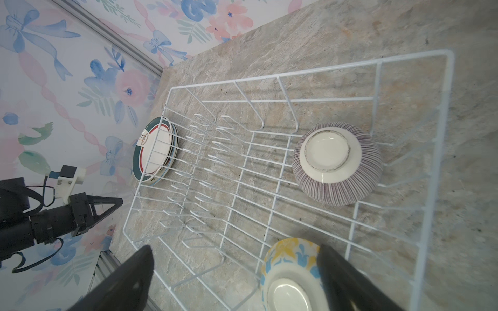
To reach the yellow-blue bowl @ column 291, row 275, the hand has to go right.
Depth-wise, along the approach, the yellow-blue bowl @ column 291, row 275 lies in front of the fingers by 6 cm.
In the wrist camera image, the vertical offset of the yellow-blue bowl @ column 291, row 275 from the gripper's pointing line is 12 cm down.
